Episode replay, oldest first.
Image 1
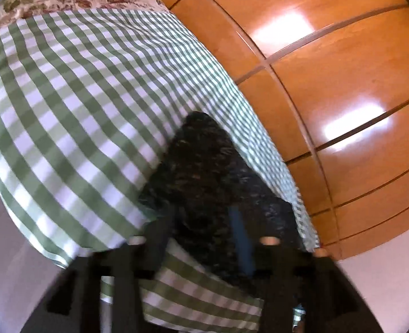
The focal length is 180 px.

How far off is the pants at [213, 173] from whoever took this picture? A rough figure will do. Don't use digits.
twenty-one centimetres

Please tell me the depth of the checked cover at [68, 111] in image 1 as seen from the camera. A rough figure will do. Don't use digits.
eleven centimetres

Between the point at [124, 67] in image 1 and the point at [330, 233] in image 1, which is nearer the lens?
the point at [124, 67] in image 1

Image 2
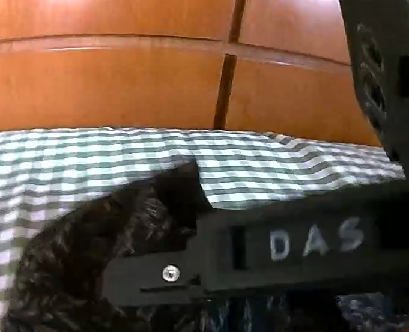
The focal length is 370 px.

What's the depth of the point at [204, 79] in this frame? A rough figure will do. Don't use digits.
fifty-nine centimetres

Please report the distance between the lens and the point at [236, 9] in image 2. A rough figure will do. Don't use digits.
fifty-four centimetres

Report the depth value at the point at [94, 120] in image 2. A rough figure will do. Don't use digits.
fifty-eight centimetres

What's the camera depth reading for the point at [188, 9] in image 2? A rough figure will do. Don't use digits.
fifty-two centimetres

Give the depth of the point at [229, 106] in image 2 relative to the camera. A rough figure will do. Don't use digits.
sixty-two centimetres

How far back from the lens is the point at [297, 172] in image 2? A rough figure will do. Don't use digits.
forty-nine centimetres

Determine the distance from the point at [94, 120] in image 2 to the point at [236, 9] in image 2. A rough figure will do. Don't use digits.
twenty-eight centimetres

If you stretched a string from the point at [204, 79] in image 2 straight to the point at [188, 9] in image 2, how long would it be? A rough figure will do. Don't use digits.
twelve centimetres

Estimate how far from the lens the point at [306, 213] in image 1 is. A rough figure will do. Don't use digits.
seventy-three centimetres

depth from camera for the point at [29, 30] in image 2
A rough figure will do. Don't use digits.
forty-seven centimetres

